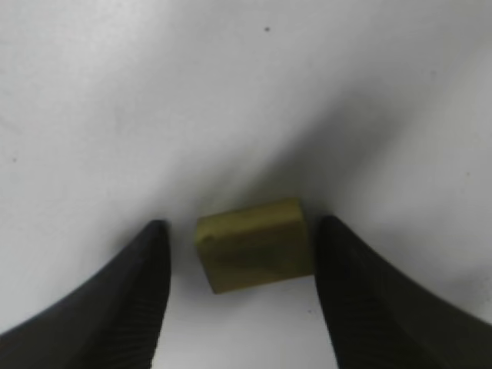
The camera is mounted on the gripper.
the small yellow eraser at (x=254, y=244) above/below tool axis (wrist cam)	1.0 centimeters up
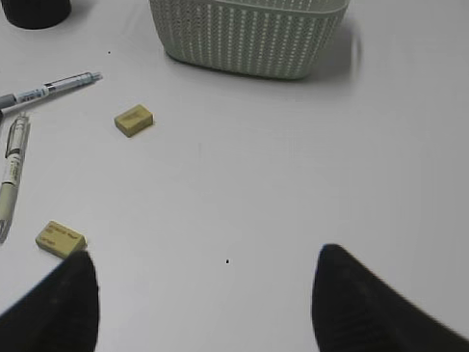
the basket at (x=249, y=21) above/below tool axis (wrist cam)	2.8 centimeters up
